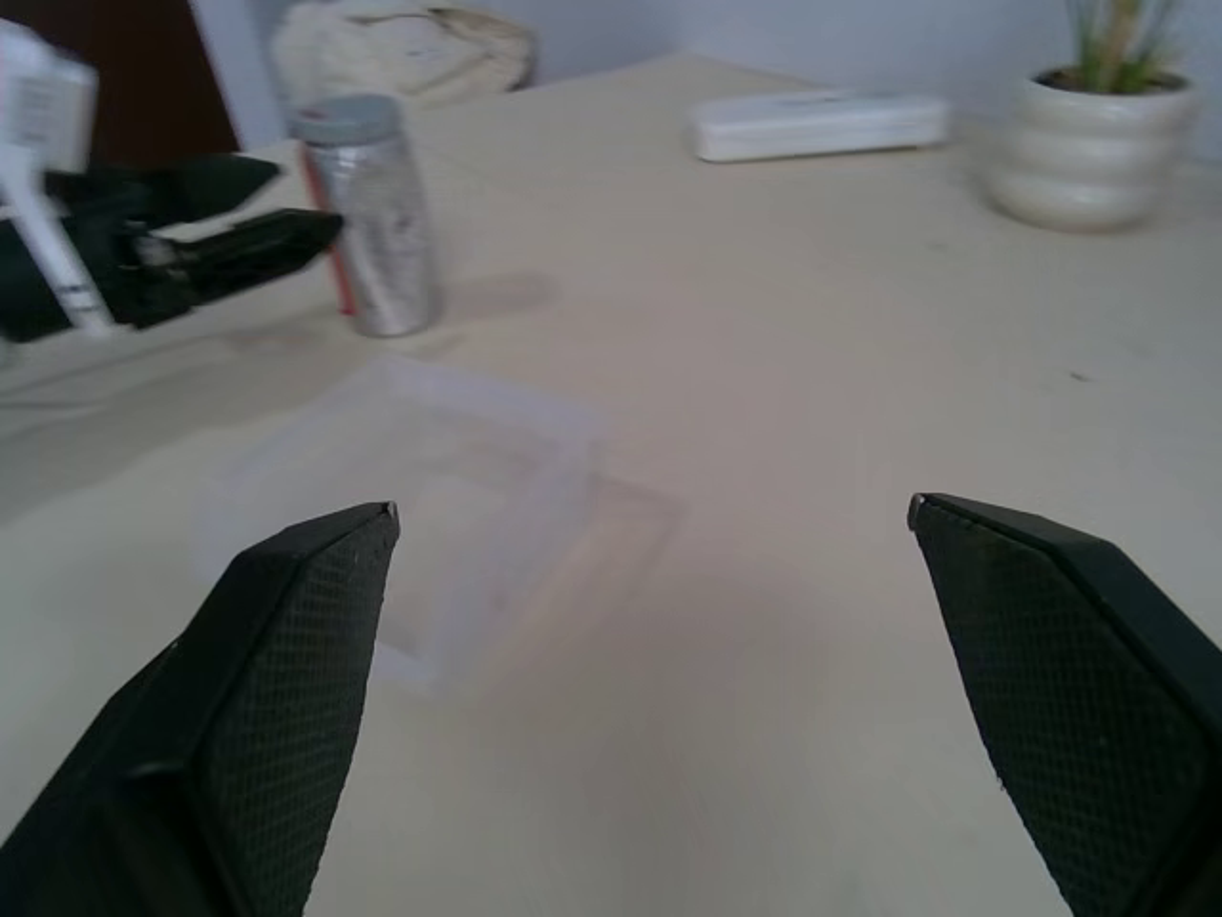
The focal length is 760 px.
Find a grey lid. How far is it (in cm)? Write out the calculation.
Position in the image: (346, 119)
Edge pixels: (290, 124), (397, 116)
Size in pixels = sqrt((397 - 290)^2 + (124 - 116)^2) = 107 px
True size: about 5.0 cm
Depth = focal length * true size / size in pixels = 760 * 5.0 / 107 = 35.5 cm
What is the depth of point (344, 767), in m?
0.08
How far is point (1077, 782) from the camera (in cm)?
6.8
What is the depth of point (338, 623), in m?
0.08
